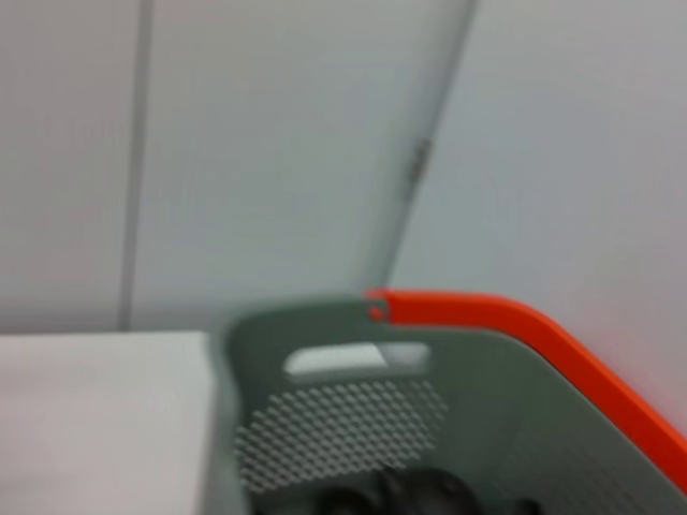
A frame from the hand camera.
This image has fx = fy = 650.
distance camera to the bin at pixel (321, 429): 18 inches.
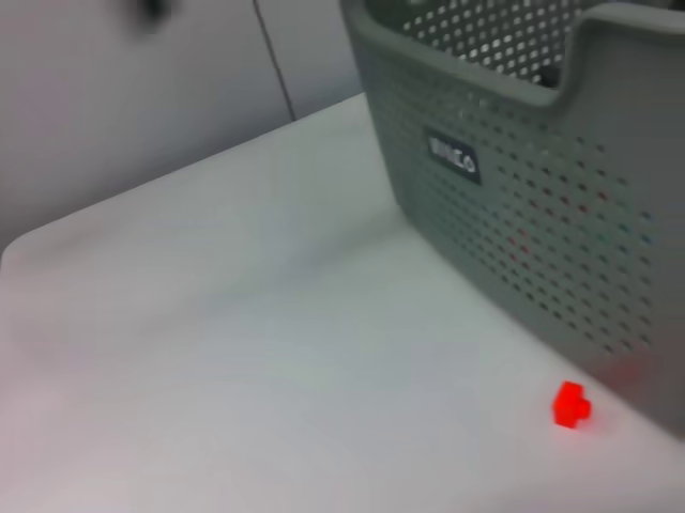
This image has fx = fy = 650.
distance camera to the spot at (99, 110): 26 inches.
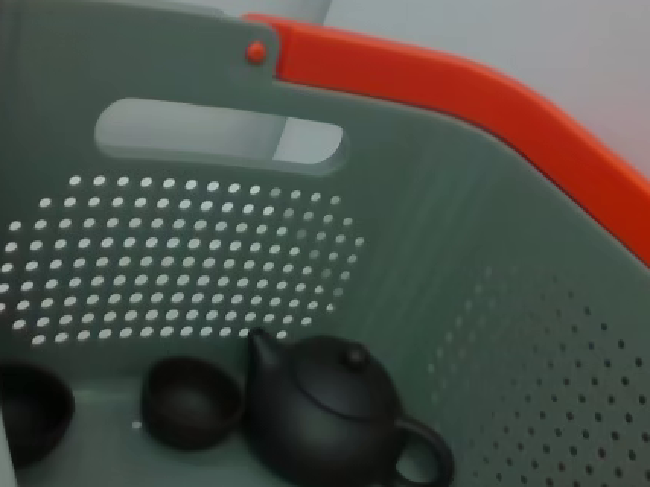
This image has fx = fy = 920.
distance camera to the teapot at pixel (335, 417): 16 inches.
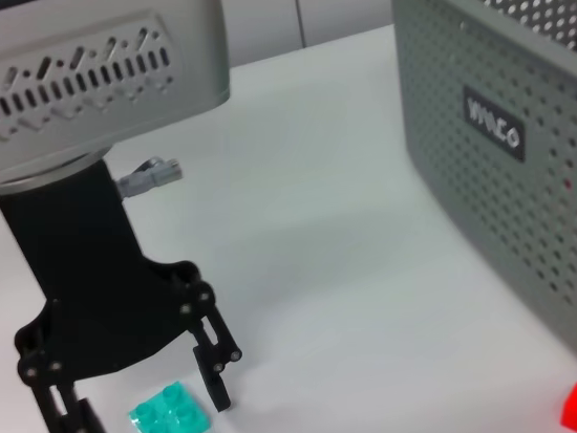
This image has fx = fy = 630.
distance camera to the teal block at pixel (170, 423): 13 inches.
